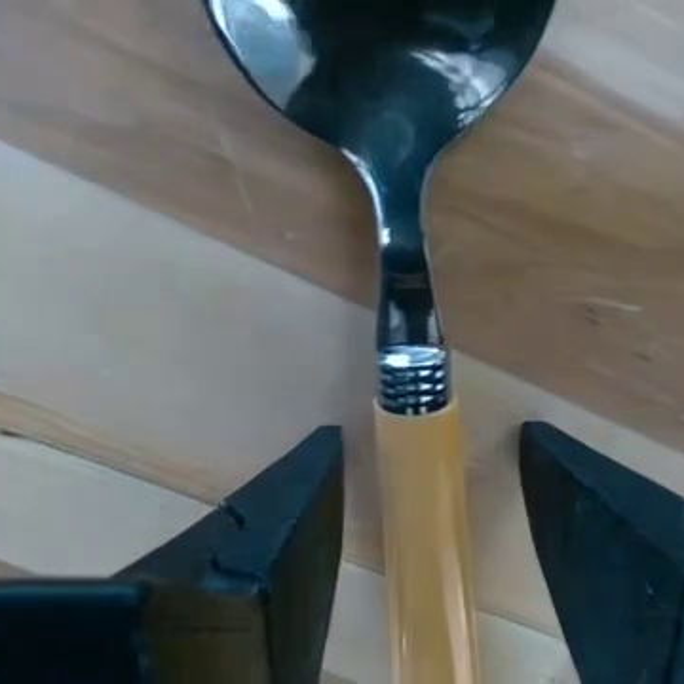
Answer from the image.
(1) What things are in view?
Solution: A spoon and two dark gripper fingers
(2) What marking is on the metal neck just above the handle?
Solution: Ridged horizontal rings
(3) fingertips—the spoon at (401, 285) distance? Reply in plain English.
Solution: 35 mm.
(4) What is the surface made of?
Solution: Light wooden boards
